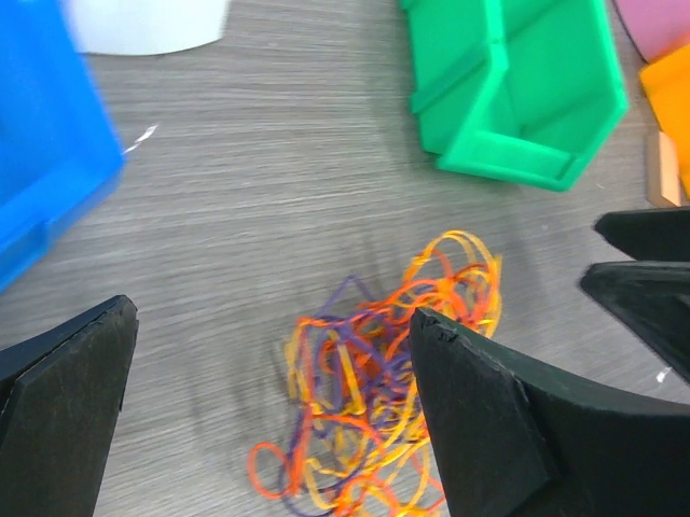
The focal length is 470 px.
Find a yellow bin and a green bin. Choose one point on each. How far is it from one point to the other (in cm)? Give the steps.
Yellow bin: at (689, 81), depth ≈ 44.8 cm
Green bin: at (521, 96), depth ≈ 37.6 cm
Gap across the image ≈ 20.5 cm
Depth gap = 44.8 − 37.6 = 7.2 cm
Distance = √(gap across the image² + depth gap²) = √(20.5² + 7.2²) = 21.7 cm
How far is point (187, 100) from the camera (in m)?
0.265
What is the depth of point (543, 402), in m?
0.074
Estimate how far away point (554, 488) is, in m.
0.071
